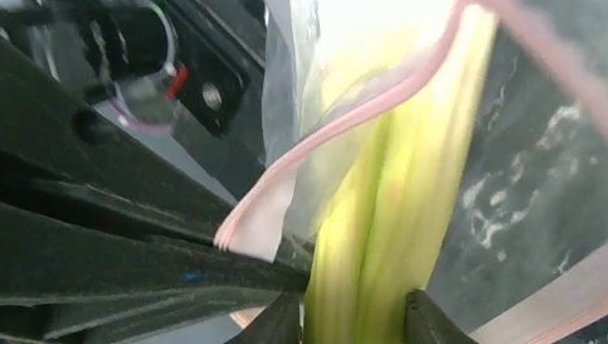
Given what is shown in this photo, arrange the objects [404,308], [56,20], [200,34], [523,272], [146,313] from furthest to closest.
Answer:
[200,34] > [56,20] > [523,272] > [146,313] > [404,308]

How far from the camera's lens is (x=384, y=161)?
0.464ft

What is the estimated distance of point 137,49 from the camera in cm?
46.5

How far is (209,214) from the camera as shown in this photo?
13.7 centimetres

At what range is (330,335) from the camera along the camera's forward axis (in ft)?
0.436

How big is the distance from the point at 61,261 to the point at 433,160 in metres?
0.088

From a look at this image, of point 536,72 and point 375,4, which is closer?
point 375,4

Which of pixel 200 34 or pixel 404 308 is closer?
pixel 404 308

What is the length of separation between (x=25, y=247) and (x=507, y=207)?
1.022 ft

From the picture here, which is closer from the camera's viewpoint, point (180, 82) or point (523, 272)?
point (523, 272)

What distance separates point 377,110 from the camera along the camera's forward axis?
134 mm

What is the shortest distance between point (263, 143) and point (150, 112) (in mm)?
146

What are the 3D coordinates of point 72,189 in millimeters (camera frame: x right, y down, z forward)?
(-47, 4, 117)

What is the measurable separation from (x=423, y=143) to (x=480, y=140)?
0.233 meters

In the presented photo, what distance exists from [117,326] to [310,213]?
0.069 meters

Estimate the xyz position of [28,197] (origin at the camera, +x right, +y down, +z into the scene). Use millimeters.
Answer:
(-55, 5, 116)

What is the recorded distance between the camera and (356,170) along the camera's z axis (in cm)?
14.1

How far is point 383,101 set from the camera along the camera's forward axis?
0.133 meters

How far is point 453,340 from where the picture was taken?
98 mm

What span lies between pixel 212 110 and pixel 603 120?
324 millimetres

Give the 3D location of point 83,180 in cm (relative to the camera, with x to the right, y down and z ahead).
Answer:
(-4.5, 0.2, 11.8)

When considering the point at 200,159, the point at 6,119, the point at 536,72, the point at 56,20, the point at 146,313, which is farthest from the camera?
the point at 200,159

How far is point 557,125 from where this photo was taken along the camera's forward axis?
0.321 m
